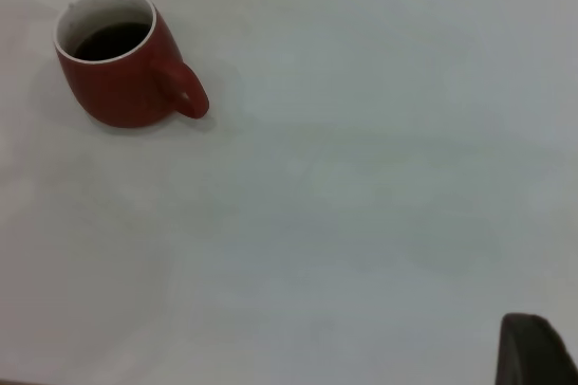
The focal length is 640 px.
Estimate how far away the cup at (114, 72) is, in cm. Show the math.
Real size ≈ 9.6 cm
Edges: (74, 96), (174, 38)
Size in pixels = √((174 − 74)² + (96 − 38)²) = 116 px
Depth = focal length × real size ÷ size in pixels = 640 × 9.6 ÷ 116 = 53.0 cm
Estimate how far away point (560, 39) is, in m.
0.636
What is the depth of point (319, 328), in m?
0.495
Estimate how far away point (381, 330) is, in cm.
49.4
